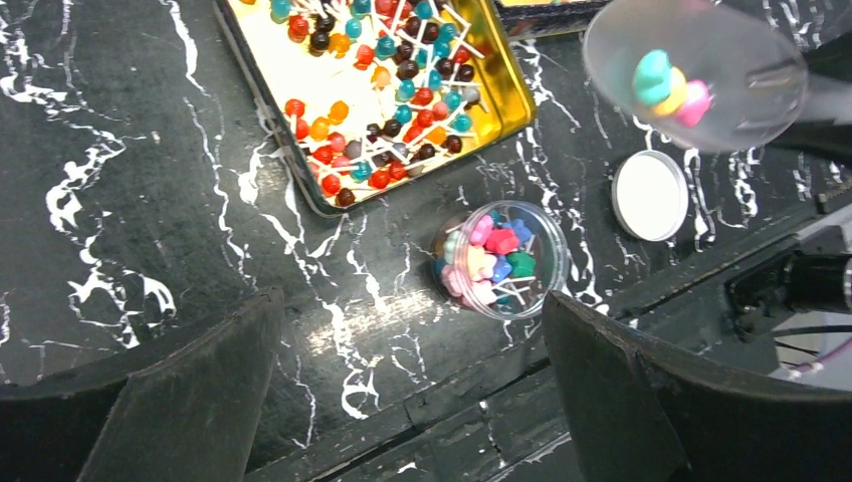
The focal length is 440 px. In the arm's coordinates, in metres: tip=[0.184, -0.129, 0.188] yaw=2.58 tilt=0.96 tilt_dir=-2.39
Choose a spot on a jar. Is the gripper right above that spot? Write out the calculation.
Jar: at (498, 246)
Going straight down, the gripper lands at: (330, 278)
Error right in the image ≈ 0.114 m
Error up in the image ≈ 0.023 m
Image right, in the arm's axes = (cos(yaw), sin(yaw)) = (cos(2.58), sin(2.58)) = (-0.846, 0.533)
Image up, in the arm's axes = (-sin(yaw), cos(yaw)) = (-0.533, -0.846)
Move = error right × image right + error up × image up = 0.114 × (-0.846, 0.533) + 0.023 × (-0.533, -0.846) = (-0.109, 0.041) m
New position = tip + move = (0.184, -0.129) + (-0.109, 0.041) = (0.075, -0.088) m
Length of the move = √((-0.109)² + 0.041²) = 0.116 m
Lined up (within 0.02 m)? 0.116 ≥ 0.02, so no
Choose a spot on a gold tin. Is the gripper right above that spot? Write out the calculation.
Gold tin: at (506, 97)
Going straight down, the gripper lands at: (330, 278)
Error right in the image ≈ 0.125 m
Error up in the image ≈ 0.137 m
Image right, in the arm's axes = (cos(yaw), sin(yaw)) = (cos(2.58), sin(2.58)) = (-0.846, 0.533)
Image up, in the arm's axes = (-sin(yaw), cos(yaw)) = (-0.533, -0.846)
Move = error right × image right + error up × image up = 0.125 × (-0.846, 0.533) + 0.137 × (-0.533, -0.846) = (-0.179, -0.049) m
New position = tip + move = (0.184, -0.129) + (-0.179, -0.049) = (0.005, -0.178) m
Length of the move = √((-0.179)² + (-0.049)²) = 0.186 m
Lined up (within 0.02 m)? 0.186 ≥ 0.02, so no
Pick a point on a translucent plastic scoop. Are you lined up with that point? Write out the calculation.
Translucent plastic scoop: at (731, 79)
Going straight down, the gripper lands at: (330, 278)
Error right in the image ≈ 0.159 m
Error up in the image ≈ 0.099 m
Image right, in the arm's axes = (cos(yaw), sin(yaw)) = (cos(2.58), sin(2.58)) = (-0.846, 0.533)
Image up, in the arm's axes = (-sin(yaw), cos(yaw)) = (-0.533, -0.846)
Move = error right × image right + error up × image up = 0.159 × (-0.846, 0.533) + 0.099 × (-0.533, -0.846) = (-0.187, 0.001) m
New position = tip + move = (0.184, -0.129) + (-0.187, 0.001) = (-0.003, -0.128) m
Length of the move = √((-0.187)² + 0.001²) = 0.187 m
Lined up (within 0.02 m)? 0.187 ≥ 0.02, so no
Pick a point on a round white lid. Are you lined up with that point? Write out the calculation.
Round white lid: at (649, 183)
Going straight down, the gripper lands at: (330, 278)
Error right in the image ≈ 0.299 m
Error up in the image ≈ 0.088 m
Image right, in the arm's axes = (cos(yaw), sin(yaw)) = (cos(2.58), sin(2.58)) = (-0.846, 0.533)
Image up, in the arm's axes = (-sin(yaw), cos(yaw)) = (-0.533, -0.846)
Move = error right × image right + error up × image up = 0.299 × (-0.846, 0.533) + 0.088 × (-0.533, -0.846) = (-0.300, 0.085) m
New position = tip + move = (0.184, -0.129) + (-0.300, 0.085) = (-0.116, -0.044) m
Length of the move = √((-0.300)² + 0.085²) = 0.312 m
Lined up (within 0.02 m)? 0.312 ≥ 0.02, so no
